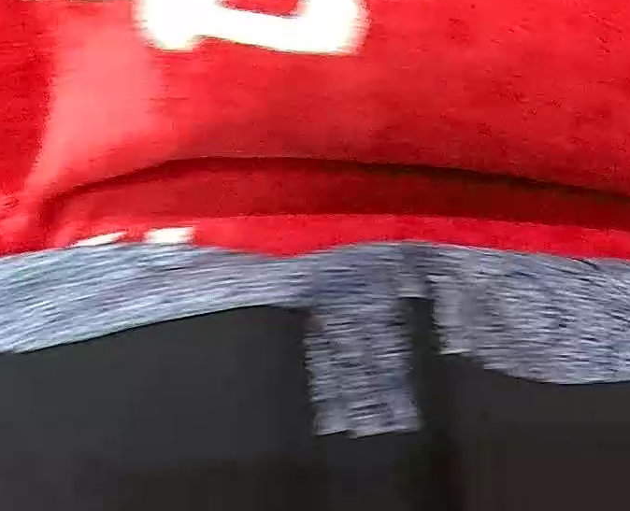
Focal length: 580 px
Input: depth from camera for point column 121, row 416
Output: ~7.1 inches
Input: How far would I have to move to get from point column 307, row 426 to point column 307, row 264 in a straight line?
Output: ~2.3 inches
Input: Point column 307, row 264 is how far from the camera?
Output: ~8.1 inches
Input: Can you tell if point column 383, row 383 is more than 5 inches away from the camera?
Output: yes
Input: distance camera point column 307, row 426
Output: ~7.0 inches
